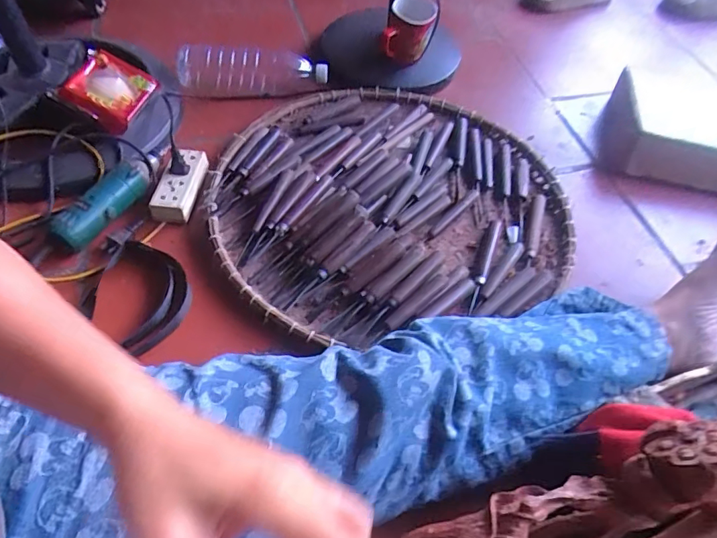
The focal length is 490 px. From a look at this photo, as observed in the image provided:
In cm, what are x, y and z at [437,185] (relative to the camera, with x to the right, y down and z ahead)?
(12.2, -12.8, 75.6)

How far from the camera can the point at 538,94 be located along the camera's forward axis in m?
0.875

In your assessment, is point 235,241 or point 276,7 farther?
point 276,7

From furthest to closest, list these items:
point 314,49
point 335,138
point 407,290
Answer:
point 314,49, point 335,138, point 407,290

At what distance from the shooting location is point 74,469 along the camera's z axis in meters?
0.336

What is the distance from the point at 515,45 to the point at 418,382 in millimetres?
750

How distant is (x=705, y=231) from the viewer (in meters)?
0.718

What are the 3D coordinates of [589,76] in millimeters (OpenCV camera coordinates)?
(456, -381, 971)

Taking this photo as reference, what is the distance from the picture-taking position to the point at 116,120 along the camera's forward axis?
703 mm

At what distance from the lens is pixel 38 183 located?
2.264ft

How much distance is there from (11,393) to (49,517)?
0.101 meters

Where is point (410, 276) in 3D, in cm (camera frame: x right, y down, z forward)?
(6.6, 0.9, 63.2)

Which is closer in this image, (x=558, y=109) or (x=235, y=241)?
(x=235, y=241)

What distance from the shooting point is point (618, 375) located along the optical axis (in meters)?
0.519

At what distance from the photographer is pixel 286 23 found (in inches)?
41.92

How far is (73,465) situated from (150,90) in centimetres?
57.8

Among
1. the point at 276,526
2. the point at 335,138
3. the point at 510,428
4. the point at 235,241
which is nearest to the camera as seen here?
the point at 276,526

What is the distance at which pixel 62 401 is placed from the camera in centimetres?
24.9

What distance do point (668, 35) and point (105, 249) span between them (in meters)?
1.065

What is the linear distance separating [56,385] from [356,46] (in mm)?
803

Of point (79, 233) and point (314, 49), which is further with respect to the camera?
point (314, 49)

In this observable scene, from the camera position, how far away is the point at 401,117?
2.742 feet

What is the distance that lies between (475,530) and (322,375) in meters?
0.183
